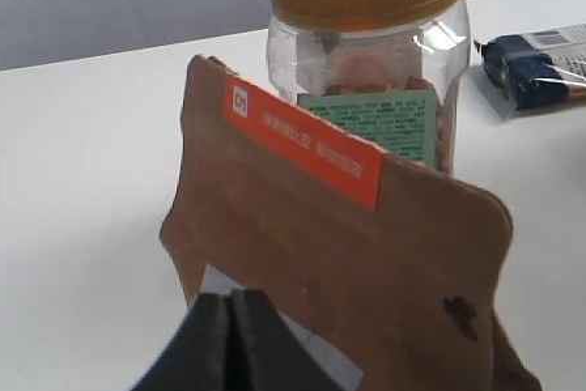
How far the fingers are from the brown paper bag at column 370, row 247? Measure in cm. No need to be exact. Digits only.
8
